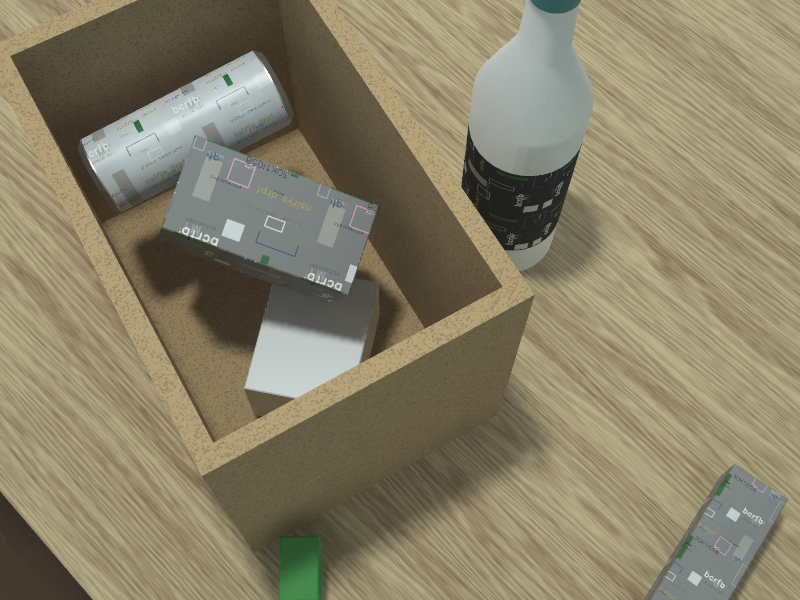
1. What depth would a depth sensor at the camera report for the can at (173, 124)?
Close to 67.5 cm.
2. Is the box at (309, 343) farther from the camera than pixel (55, 175), or is it the other way around?
The box at (309, 343) sits farther back.
3. Checking: how far is the can at (173, 124) from the box at (309, 343)?
They're about 17.2 cm apart.
4. Pixel (383, 325) to pixel (147, 143), how far?
Looks like 22.9 cm.
5. Measure pixel (227, 272) to pixel (55, 175), straight line.
They're about 23.0 cm apart.
6. So how far away from us is pixel (227, 272) in this picture?
Its depth is about 82.0 cm.
7. What's nearer the camera in this picture, pixel (588, 52) or pixel (469, 287)?
Pixel (469, 287) is nearer the lens.
8. How far into the scene is pixel (147, 143), counting from the camera?
Close to 67.3 cm.
